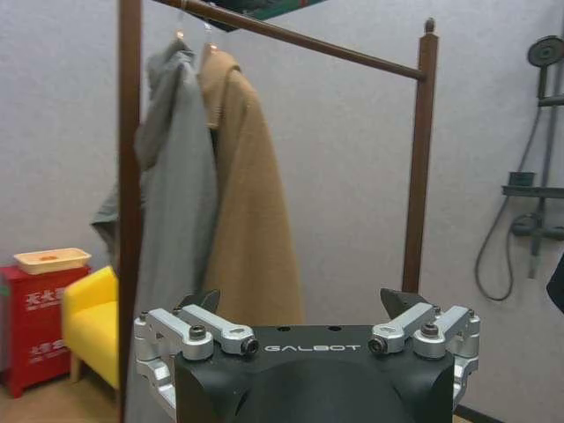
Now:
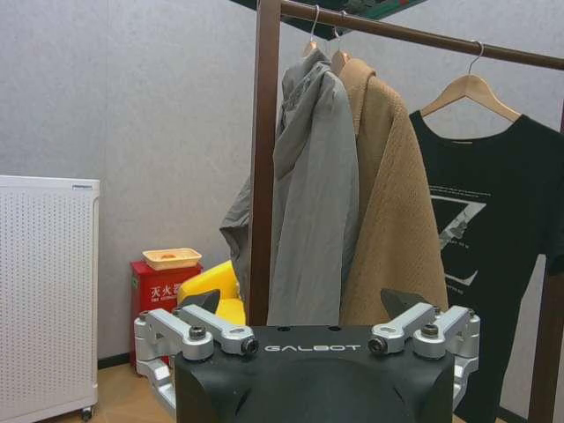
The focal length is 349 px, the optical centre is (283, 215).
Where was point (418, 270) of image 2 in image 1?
[270, 256]
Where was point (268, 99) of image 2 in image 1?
[131, 86]
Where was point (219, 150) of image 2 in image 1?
[109, 140]
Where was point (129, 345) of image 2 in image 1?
[0, 364]
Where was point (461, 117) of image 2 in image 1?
[348, 116]
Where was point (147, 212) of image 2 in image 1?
[19, 209]
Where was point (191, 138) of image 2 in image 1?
[74, 127]
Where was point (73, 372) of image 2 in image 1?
out of view
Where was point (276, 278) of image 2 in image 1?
[141, 273]
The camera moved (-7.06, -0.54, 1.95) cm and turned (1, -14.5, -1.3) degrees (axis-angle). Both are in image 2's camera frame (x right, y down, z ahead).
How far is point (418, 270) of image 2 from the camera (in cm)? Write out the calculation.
Match in image 1: (270, 256)
Lens distortion: small
Without the rotation = (270, 256) rotated by (-1, 14.5, 1.3) degrees = (359, 264)
Shift in x = 359 - 418 = -59 px
Pixels from centre = 359 - 283 = 76 px
Depth = (focal length × move right - pixels from centre × move ahead) / shift = (349 × (-7.06) - 76 × 1.95) / (-59) = (-2463.94 - 148.2) / (-59) = -2612.14 / (-59) = 44.3 cm
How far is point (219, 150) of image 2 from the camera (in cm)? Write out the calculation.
Match in image 1: (109, 140)
Lens distortion: small
Without the rotation = (109, 140) rotated by (-1, 14.5, 1.3) degrees = (211, 150)
Shift in x = 211 - 219 = -8 px, too small to triangulate
Estimated depth ≈ 222.0 cm
